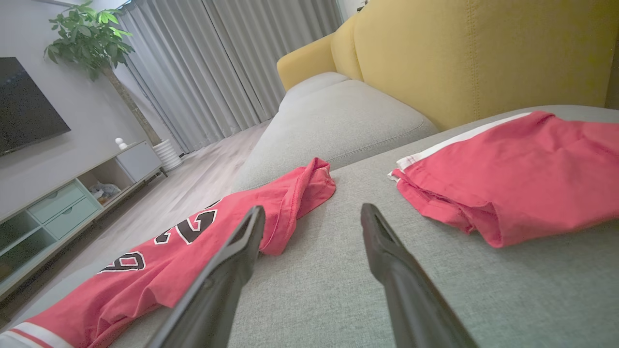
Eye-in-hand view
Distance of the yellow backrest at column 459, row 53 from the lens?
45.7 cm
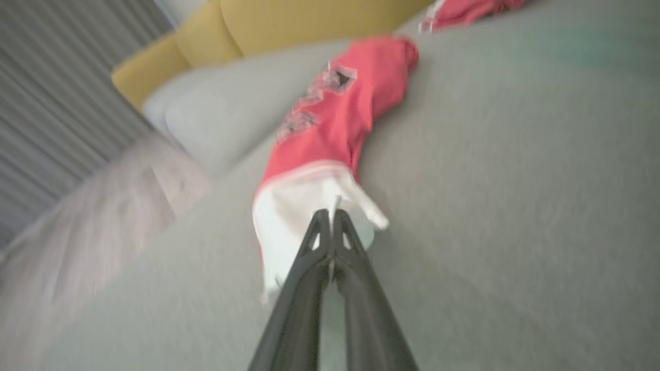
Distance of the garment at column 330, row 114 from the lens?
27.3 cm
